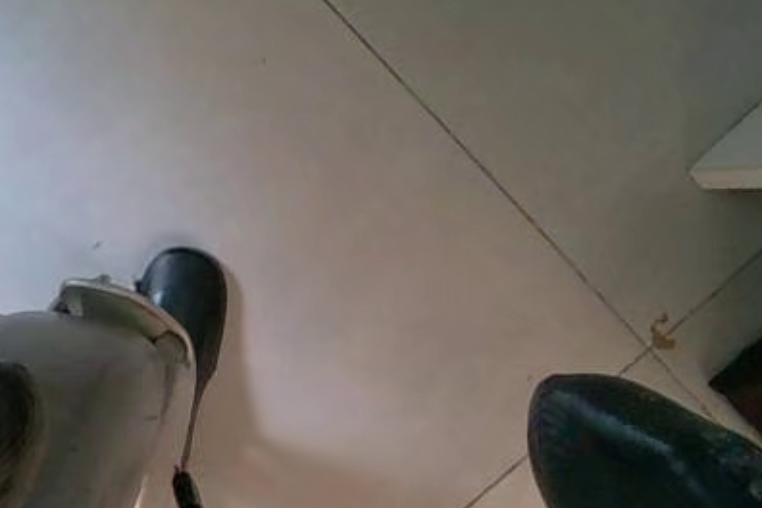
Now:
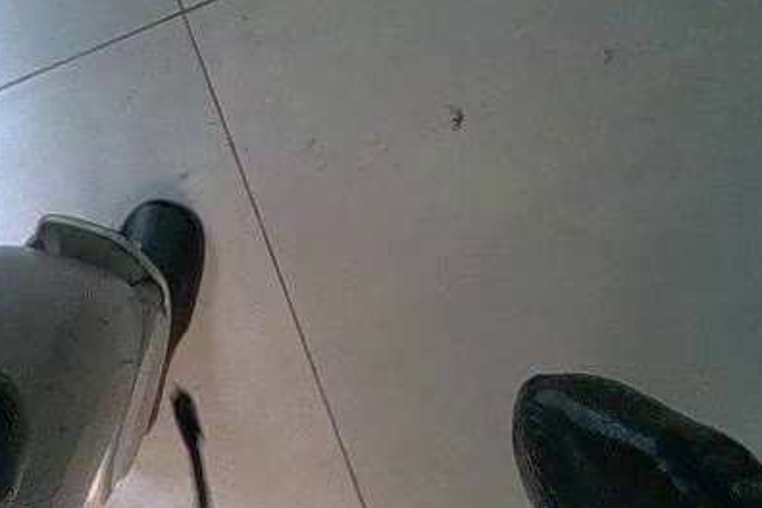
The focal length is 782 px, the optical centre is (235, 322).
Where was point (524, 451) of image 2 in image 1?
on the gripper
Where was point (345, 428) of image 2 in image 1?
[452, 120]
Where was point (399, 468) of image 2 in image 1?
[524, 137]
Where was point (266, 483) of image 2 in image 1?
[400, 217]
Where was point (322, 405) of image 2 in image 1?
[418, 107]
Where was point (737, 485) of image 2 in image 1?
on the gripper
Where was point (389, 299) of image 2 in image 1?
out of view
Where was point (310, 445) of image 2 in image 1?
[425, 155]
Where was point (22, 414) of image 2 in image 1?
on the gripper
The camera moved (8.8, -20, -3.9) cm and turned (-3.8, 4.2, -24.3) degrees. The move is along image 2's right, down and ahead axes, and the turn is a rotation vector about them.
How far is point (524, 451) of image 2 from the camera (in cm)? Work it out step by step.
Same point in image 1: it moves with the camera, so can't triangulate
Depth ≈ 9.9 cm
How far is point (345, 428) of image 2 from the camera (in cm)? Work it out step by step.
Same point in image 1: (452, 120)
Lens distortion: small
With the camera's turn undone = (452, 120) rotated by (3.8, -4.2, 24.3) degrees = (470, 166)
Disparity in y = 166 - 428 = -262 px
Pixels from centre = 166 - 322 = -156 px
Depth = (focal length * move down - pixels from centre * move ahead) / disparity = (782 * (-20) - (-156) * (-3.9)) / (-262) = (-15640 - 608.4) / (-262) = -16248.4 / (-262) = 62.0 cm
